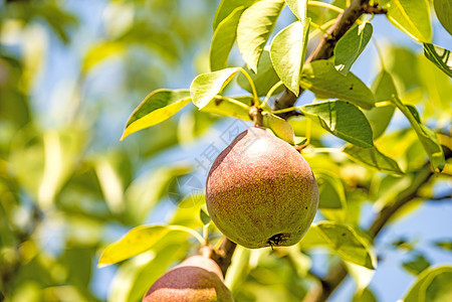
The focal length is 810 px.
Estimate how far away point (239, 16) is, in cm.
50.1
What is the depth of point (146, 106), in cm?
48.9
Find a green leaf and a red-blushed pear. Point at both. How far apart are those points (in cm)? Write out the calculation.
Green leaf: pixel (138, 243), depth ≈ 54.6 cm
Red-blushed pear: pixel (261, 191), depth ≈ 43.5 cm
Difference across the image ≈ 8.8 cm
Depth difference = 54.6 - 43.5 = 11.1 cm
Total distance = √(difference across the image² + depth difference²) = √(8.8² + 11.1²) = 14.2 cm
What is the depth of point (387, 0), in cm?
48.8
